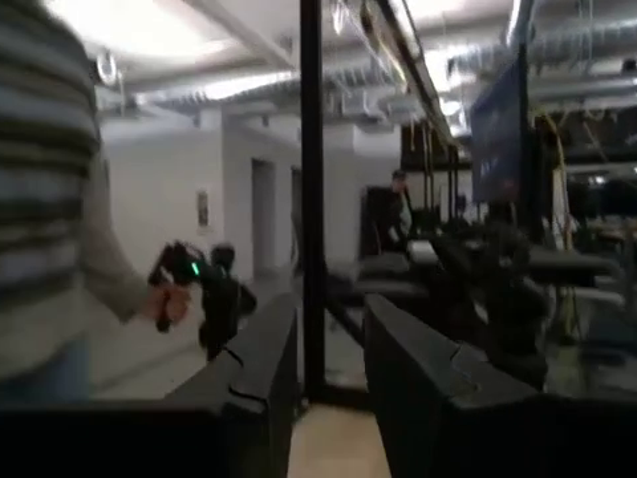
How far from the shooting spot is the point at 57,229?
628 millimetres

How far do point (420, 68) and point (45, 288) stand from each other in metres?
3.17

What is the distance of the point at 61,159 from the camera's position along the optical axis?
0.63 meters

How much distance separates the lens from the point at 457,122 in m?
4.82

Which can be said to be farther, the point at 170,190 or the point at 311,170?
the point at 170,190

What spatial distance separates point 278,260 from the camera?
18.664ft

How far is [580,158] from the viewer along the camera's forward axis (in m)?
4.59

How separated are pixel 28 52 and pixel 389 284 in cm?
94.8

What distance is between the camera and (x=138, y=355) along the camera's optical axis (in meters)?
2.97

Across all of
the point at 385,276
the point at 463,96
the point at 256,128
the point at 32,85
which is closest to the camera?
the point at 32,85

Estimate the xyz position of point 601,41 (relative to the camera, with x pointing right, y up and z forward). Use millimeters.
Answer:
(2308, 1613, 3699)

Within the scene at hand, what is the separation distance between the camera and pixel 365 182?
5197 millimetres

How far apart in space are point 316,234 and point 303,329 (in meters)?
0.20

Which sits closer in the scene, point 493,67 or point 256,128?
point 493,67

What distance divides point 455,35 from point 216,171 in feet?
9.19

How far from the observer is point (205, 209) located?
16.021 feet

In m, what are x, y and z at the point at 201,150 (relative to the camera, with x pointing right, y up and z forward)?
(-1.362, 1.018, 4.854)

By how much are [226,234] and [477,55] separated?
3143 mm

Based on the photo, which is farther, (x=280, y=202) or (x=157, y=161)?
(x=280, y=202)

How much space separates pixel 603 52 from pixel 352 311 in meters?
3.96

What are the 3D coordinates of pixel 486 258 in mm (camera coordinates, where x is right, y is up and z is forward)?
(267, -31, 711)

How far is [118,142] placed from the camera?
447.9 centimetres

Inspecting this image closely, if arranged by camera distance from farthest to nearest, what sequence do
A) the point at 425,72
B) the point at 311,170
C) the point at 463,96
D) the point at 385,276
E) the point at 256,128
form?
the point at 256,128
the point at 463,96
the point at 425,72
the point at 385,276
the point at 311,170
